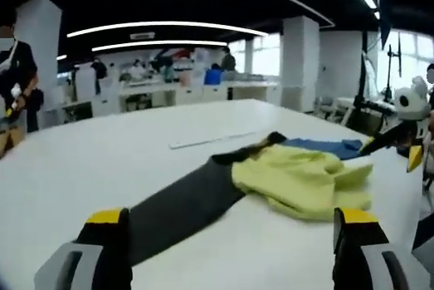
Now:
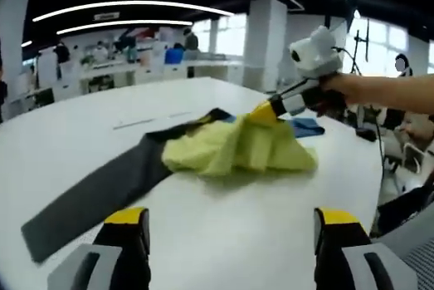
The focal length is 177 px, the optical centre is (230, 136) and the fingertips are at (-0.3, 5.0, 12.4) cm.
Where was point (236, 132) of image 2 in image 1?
[299, 156]
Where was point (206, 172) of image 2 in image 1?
[275, 194]
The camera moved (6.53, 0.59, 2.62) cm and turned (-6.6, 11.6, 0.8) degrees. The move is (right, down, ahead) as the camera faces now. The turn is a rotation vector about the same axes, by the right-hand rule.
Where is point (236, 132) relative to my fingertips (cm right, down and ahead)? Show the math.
In image 1: (299, 156)
Lens distortion: too large to triangulate
Depth by eye ≈ 28.6 cm
Right of the camera = (x - centre x) * depth / focal length = (236 - 230) * 28.6 / 177 = 1.0 cm
Down from the camera = (y - centre y) * depth / focal length = (132 - 136) * 28.6 / 177 = -0.6 cm
From the fingertips = (right, down, depth) - fingertips = (1.0, -0.6, 28.6) - (-0.3, 5.0, 12.4) = (1.3, -5.6, 16.2) cm
Between the fingers? no
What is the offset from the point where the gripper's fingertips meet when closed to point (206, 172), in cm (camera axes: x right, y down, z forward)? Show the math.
In image 1: (275, 194)
Lens distortion: too large to triangulate
Depth by eye ≈ 27.9 cm
Right of the camera ≈ -4.0 cm
Down from the camera ≈ 5.8 cm
From the fingertips = (right, down, depth) - fingertips = (-4.0, 5.8, 27.9) - (-0.3, 5.0, 12.4) = (-3.7, 0.8, 15.5) cm
Between the fingers? no
